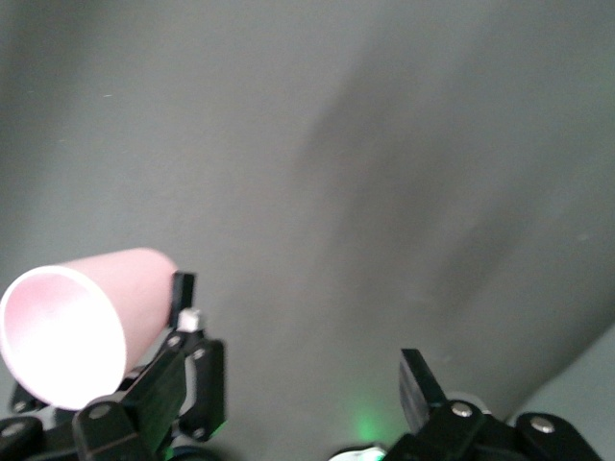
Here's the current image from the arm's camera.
farther from lens, point (x=564, y=334) or the cup seen at (x=75, y=322):
Point (x=564, y=334)
more remote of point (x=415, y=407) and point (x=16, y=203):
Point (x=16, y=203)
spatial distance point (x=415, y=407) to the cup seen at (x=75, y=322):
24 centimetres
camera depth of point (x=495, y=198):
60 centimetres
lens-to-point (x=528, y=44) distance:
52 centimetres
point (x=419, y=131) distance to camera:
56 centimetres
point (x=361, y=106) distance from lens:
55 centimetres
